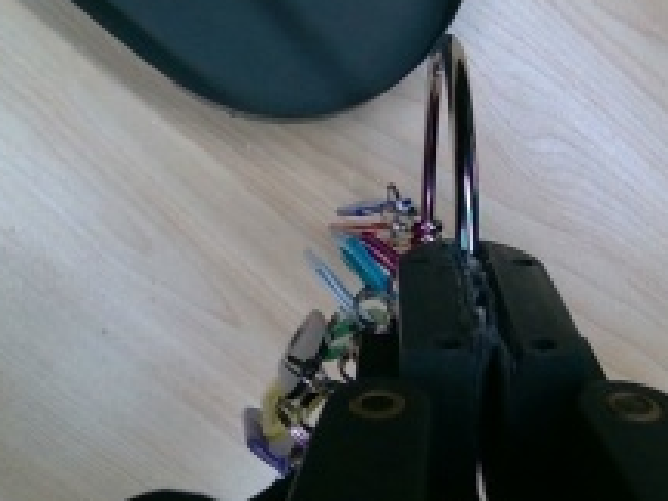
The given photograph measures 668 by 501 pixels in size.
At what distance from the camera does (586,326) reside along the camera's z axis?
0.32 meters

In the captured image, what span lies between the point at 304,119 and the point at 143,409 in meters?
0.14

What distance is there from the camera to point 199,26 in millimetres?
287

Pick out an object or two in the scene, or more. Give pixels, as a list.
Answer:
- metal key ring (449, 137)

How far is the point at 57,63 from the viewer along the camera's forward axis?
0.29m

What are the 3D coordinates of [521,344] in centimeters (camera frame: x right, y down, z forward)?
(2.3, 1.1, 7.9)

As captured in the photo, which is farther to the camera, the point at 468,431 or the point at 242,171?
the point at 242,171

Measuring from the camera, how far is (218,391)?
305mm

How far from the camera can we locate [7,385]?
298 millimetres

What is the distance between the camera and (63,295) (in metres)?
0.30

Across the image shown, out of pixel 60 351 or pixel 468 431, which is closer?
pixel 468 431

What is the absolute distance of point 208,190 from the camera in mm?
297

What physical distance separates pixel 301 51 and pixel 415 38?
0.05 metres

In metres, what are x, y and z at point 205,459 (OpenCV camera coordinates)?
(-0.057, 0.094, 0.307)

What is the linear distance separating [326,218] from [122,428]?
129 mm

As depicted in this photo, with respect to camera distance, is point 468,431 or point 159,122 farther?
point 159,122

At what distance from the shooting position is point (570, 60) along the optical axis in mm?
303

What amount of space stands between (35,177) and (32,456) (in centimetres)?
11.9
